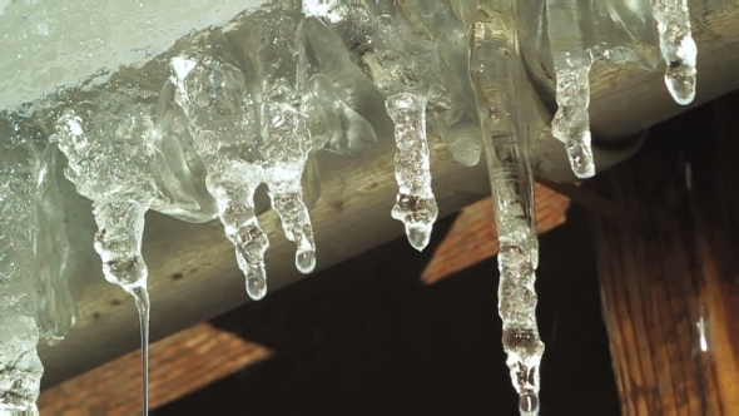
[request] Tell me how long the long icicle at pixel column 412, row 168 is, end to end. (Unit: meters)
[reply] Approx. 0.10 metres
